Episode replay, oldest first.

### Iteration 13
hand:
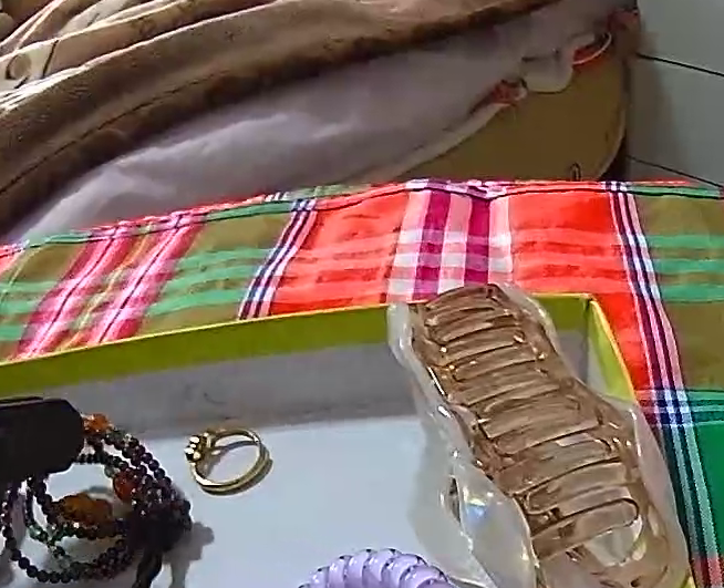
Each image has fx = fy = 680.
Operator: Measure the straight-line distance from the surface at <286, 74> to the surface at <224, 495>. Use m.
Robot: Just about 0.424 m.
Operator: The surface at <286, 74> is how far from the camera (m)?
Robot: Looks like 0.530 m.
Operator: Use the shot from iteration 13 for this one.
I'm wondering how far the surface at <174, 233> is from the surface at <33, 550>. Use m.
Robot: Somewhere around 0.168 m.
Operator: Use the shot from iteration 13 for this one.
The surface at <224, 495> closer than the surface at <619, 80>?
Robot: Yes

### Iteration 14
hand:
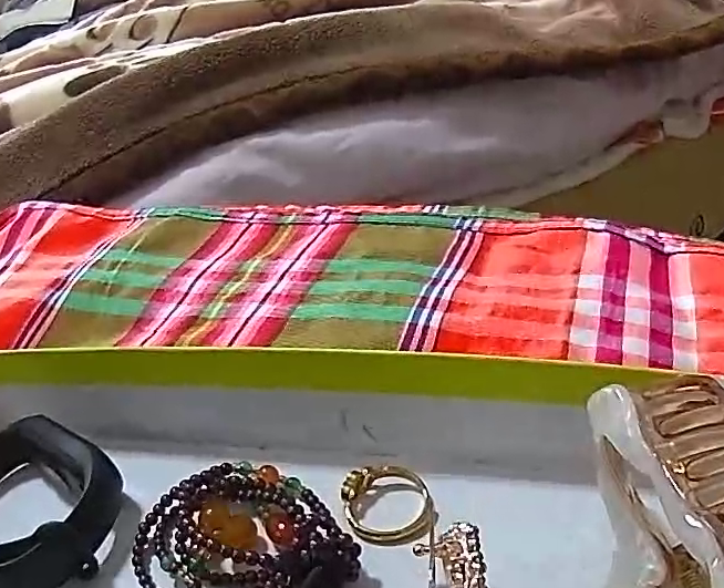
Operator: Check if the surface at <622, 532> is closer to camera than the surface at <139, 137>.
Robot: Yes
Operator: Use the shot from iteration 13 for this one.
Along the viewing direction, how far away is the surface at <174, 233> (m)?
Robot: Around 0.306 m.
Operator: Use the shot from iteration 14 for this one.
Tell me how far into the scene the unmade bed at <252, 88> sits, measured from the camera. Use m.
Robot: Around 0.506 m.
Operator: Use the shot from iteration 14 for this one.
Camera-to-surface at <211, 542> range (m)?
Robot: I'd estimate 0.155 m.
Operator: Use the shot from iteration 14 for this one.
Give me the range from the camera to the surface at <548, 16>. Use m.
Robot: Somewhere near 0.800 m.
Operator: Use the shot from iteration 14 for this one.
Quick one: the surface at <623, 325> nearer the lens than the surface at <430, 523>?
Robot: No
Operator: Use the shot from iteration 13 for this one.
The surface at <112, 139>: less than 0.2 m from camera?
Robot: No
